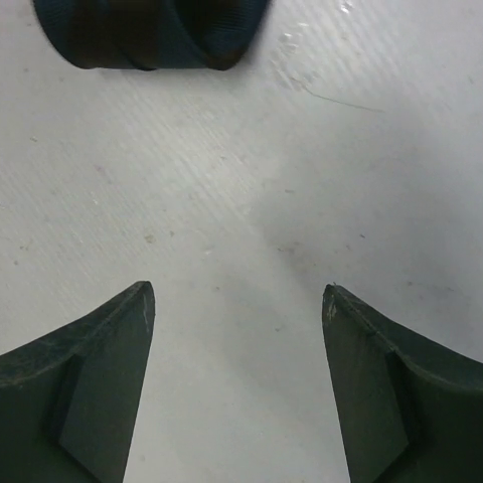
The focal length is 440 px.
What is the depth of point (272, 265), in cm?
21.8
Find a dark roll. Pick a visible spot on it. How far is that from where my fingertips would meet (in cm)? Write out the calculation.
Where the fingertips would meet: pixel (236, 294), depth: about 14.9 cm
Dark roll: pixel (149, 30), depth: about 15.8 cm
Forward = object depth - fingertip depth = 15.8 - 14.9 = 0.9 cm
Right of the fingertips: about -3.2 cm
Down from the fingertips: about -9.4 cm
Total distance = sqrt(forward^2 + right^2 + down^2) = sqrt(0.9^2 + (-3.2)^2 + (-9.4)^2) = 10.0 cm
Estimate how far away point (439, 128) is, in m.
0.184
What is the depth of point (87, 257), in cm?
24.2
